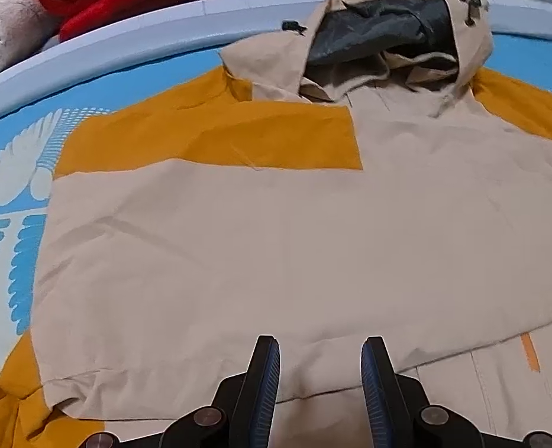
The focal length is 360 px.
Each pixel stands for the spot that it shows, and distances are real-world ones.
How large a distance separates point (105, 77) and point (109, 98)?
0.212ft

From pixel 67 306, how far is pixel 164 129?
0.513ft

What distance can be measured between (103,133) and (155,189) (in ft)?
0.331

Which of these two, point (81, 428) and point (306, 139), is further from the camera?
point (306, 139)

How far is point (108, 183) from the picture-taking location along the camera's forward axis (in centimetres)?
25.6

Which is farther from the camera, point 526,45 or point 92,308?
point 526,45

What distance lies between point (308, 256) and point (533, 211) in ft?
0.605

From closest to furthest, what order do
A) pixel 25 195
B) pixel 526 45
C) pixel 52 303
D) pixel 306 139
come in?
pixel 52 303 → pixel 306 139 → pixel 25 195 → pixel 526 45

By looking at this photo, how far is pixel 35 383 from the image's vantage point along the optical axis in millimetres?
186

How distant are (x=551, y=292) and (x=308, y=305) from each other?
0.169m

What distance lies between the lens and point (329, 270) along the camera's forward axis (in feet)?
0.709

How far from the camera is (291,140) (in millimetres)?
269

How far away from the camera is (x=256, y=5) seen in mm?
472

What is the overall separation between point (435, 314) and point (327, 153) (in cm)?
13.8

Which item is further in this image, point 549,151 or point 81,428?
point 549,151

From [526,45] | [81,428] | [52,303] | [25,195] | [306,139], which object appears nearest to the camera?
[81,428]

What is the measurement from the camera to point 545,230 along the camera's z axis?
8.80 inches

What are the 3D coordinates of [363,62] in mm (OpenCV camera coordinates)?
(80, -158, 323)

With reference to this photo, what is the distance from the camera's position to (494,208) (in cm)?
23.9

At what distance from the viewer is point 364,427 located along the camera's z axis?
0.166 m

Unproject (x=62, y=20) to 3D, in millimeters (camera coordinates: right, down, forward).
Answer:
(-386, -362, 491)

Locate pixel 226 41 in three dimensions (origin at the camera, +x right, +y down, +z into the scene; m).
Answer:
(-0.069, -0.238, 0.432)

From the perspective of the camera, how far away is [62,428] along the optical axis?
0.176m
